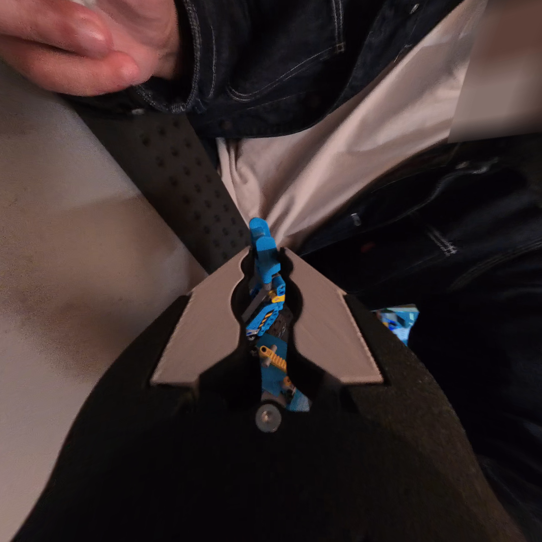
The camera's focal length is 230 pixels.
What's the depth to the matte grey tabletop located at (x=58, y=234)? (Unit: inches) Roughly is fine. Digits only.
7
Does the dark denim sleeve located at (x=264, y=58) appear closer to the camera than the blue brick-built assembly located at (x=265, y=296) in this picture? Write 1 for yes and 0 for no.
0
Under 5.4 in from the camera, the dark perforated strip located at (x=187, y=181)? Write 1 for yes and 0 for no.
0
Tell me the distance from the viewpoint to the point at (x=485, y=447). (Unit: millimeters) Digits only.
247
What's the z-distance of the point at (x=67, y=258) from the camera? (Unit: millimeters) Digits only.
175
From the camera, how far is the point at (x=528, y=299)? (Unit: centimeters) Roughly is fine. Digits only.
26
